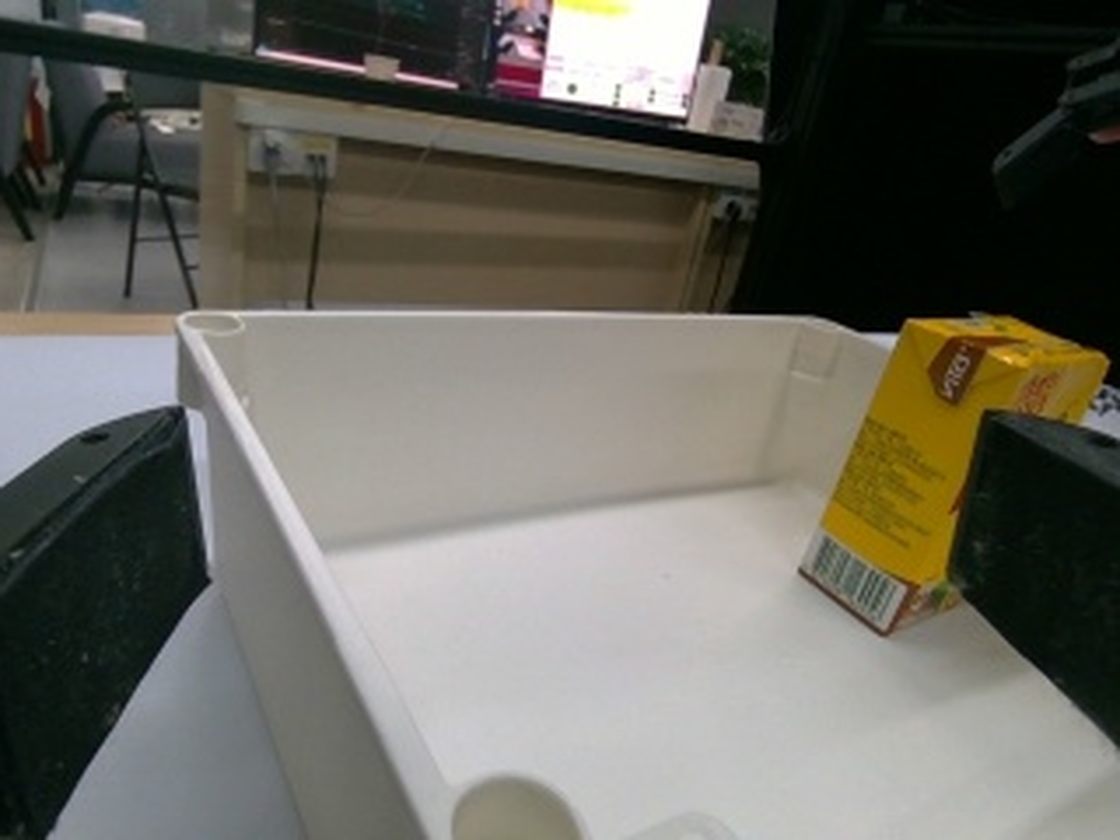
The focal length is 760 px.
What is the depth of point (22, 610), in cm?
6.2
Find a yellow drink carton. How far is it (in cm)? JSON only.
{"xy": [978, 362], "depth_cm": 23.9}
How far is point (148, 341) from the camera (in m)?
0.409
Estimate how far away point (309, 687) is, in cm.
13.7
